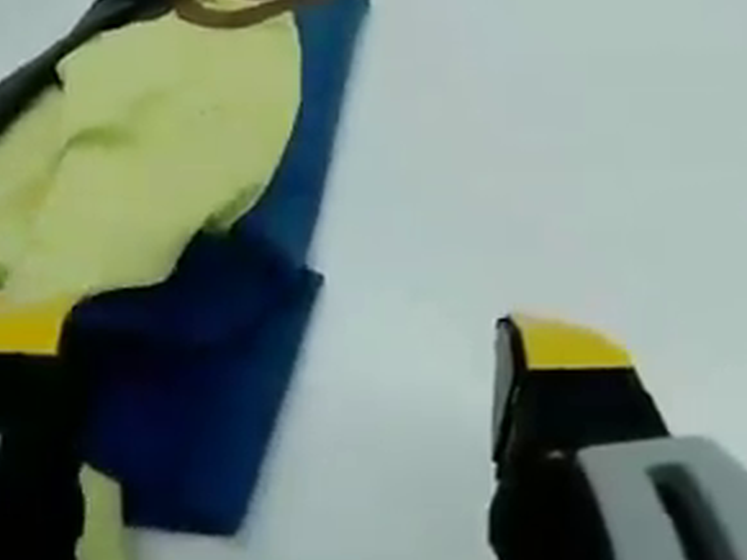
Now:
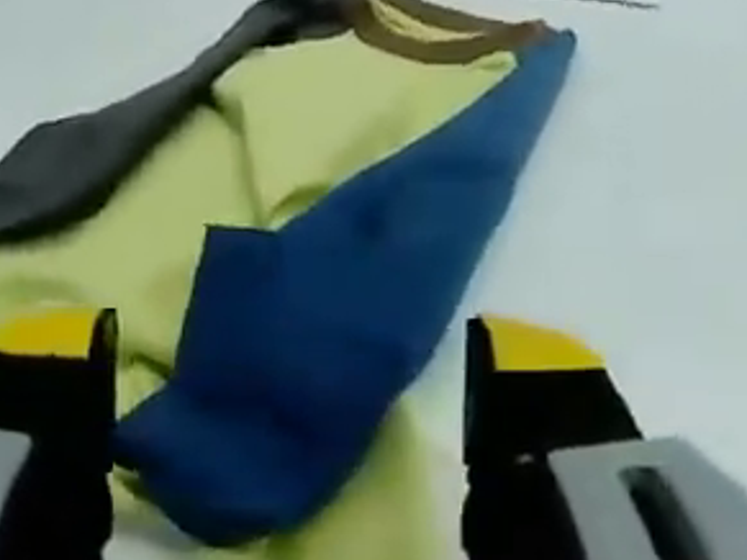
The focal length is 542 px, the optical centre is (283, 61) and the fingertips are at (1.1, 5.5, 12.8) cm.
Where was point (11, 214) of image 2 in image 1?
out of view
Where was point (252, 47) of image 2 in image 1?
[94, 32]
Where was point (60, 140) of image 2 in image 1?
out of view
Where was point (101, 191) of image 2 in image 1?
out of view
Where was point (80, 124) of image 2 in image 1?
out of view
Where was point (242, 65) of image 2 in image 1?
[82, 48]
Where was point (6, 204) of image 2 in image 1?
out of view
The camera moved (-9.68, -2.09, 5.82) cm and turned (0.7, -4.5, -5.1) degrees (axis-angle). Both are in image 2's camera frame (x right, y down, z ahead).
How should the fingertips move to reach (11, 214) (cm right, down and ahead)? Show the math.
In image 1: out of view, so can't triangulate
Depth: about 27.6 cm
Right of the camera: about -15.7 cm
Down from the camera: about 8.8 cm
Offset = (right, down, depth) - fingertips = (-15.7, 8.8, 27.6) - (1.1, 5.5, 12.8) = (-16.8, 3.3, 14.8) cm
Between the fingers? no
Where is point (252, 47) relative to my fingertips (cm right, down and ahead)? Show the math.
In image 1: (94, 32)
Lens distortion: too large to triangulate
Depth: about 37.9 cm
Right of the camera = (x - centre x) * depth / focal length = (252 - 283) * 37.9 / 542 = -2.2 cm
Down from the camera = (y - centre y) * depth / focal length = (47 - 61) * 37.9 / 542 = -1.0 cm
Offset = (right, down, depth) - fingertips = (-2.2, -1.0, 37.9) - (1.1, 5.5, 12.8) = (-3.3, -6.5, 25.1) cm
Between the fingers? no
